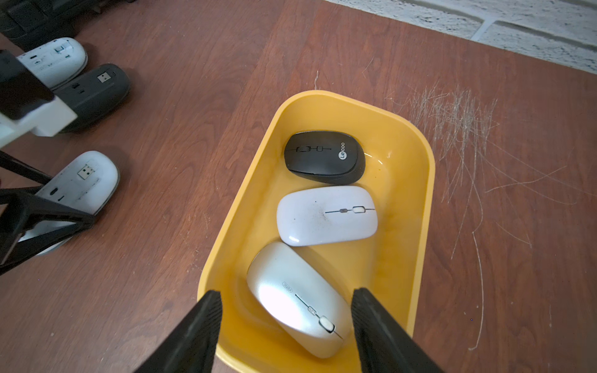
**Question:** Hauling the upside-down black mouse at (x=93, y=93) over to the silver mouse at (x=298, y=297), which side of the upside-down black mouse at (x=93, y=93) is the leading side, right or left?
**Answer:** right

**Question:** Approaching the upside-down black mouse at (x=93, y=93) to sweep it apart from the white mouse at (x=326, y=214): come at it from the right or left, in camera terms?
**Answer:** right

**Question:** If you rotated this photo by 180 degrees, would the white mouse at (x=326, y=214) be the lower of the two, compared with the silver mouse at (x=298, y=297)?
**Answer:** yes

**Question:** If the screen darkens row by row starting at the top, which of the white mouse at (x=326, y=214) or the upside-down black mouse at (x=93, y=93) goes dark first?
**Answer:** the upside-down black mouse

